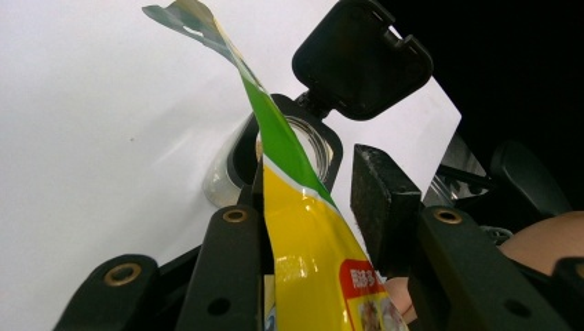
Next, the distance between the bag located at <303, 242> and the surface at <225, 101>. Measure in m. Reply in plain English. The vector from the bag located at <303, 242> to the surface at <225, 101> has a length of 0.228 m.
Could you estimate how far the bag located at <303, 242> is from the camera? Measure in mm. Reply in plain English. Seen from the camera, the bag located at <303, 242> lies at a depth of 76 mm.
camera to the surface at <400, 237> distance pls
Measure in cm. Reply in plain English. Along the camera's viewing axis, the surface at <400, 237> is 8.2 cm out.
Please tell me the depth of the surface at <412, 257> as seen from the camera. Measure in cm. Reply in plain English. The camera sees the surface at <412, 257> at a depth of 8.1 cm.
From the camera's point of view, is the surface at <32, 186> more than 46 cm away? No
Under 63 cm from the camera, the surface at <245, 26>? Yes
